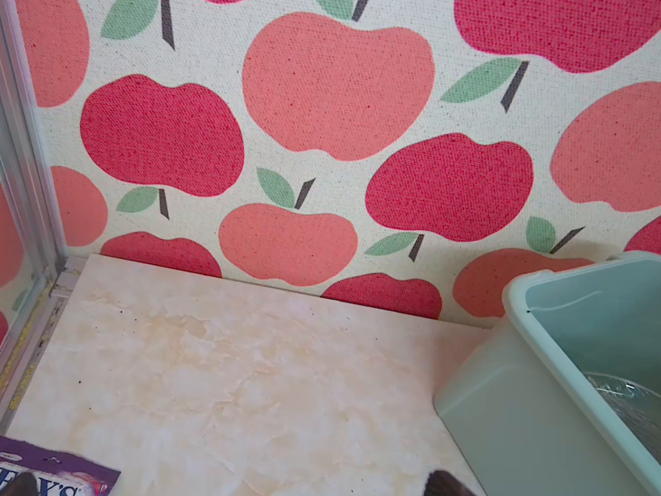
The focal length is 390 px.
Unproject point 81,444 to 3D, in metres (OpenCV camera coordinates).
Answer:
(-0.253, 0.190, 0.347)

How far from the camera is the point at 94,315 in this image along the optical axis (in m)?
0.441

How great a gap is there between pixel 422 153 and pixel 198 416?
1.221 feet

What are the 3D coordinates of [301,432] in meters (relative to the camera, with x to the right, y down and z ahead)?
(-0.036, 0.197, 0.445)

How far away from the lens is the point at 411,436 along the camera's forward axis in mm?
492

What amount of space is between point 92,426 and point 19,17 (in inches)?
15.21

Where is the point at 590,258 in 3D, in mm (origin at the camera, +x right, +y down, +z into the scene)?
(326, 16, 616)

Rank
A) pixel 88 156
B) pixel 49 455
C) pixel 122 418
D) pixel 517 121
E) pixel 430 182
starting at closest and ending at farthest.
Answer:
pixel 49 455 → pixel 122 418 → pixel 88 156 → pixel 517 121 → pixel 430 182

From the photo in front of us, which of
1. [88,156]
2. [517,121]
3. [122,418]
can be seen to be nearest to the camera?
[122,418]

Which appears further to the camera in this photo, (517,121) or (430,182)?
(430,182)

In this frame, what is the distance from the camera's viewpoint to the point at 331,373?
0.512 metres

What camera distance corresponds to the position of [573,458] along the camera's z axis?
373 mm

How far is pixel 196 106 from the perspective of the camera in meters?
0.402

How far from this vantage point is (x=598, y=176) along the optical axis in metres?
0.531

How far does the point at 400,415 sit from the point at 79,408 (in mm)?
375

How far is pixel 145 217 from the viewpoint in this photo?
1.584ft

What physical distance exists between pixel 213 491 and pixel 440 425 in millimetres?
285

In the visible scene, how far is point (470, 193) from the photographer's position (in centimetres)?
52.5

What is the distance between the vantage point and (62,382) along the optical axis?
0.377 meters

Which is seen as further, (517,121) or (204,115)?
(517,121)

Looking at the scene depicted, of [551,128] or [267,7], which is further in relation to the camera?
[551,128]

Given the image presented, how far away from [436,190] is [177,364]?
0.367 metres

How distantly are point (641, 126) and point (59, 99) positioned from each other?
1.986ft
